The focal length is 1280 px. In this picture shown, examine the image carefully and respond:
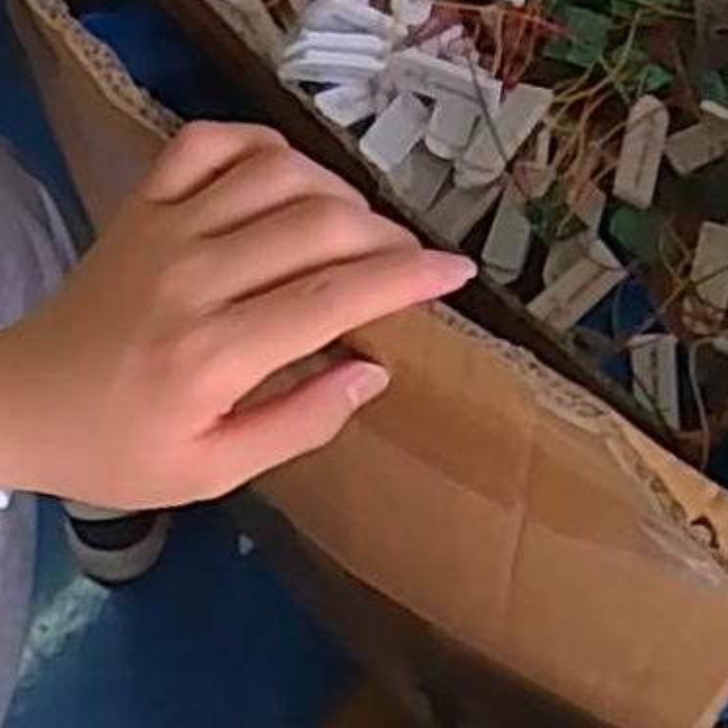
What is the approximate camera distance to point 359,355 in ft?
1.297

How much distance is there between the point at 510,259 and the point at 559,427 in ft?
0.792

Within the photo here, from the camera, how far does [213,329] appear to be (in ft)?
1.168

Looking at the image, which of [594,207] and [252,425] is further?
[594,207]

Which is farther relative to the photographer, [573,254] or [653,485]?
[573,254]

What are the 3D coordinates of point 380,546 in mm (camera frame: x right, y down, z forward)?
(8, 75, 539)

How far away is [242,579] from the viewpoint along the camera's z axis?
1139mm

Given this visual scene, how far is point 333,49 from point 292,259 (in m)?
0.260

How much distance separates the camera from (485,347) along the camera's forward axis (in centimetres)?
36.2

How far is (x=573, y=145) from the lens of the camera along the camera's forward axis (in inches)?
23.85

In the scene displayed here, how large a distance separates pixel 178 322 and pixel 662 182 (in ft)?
1.130

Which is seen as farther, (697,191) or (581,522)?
(697,191)

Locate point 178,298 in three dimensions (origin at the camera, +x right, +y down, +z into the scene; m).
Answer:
(-0.052, -0.019, 0.366)

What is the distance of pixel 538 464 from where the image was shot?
0.391 m

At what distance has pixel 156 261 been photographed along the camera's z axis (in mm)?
373

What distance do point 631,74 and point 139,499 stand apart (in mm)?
366

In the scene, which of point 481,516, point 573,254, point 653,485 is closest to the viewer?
point 653,485

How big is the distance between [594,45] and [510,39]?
0.044m

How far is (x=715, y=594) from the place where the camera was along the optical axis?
0.410 m

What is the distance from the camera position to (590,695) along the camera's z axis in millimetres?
545

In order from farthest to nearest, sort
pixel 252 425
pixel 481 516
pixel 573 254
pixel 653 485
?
pixel 573 254, pixel 481 516, pixel 252 425, pixel 653 485

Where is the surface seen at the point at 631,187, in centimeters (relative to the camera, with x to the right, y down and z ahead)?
(13.0, -8.6, 61.1)

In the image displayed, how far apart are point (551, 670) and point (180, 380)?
0.261 meters
